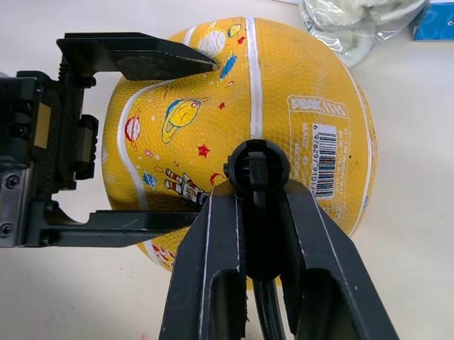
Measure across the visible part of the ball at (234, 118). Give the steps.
Physical span ≈ 13.8 cm
Endpoints: (109, 105), (374, 134)
Apparent span = sqrt((374 - 109)^2 + (134 - 105)^2) = 267 px
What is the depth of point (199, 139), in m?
0.113
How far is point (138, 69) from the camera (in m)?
0.145
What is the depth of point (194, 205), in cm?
12.2
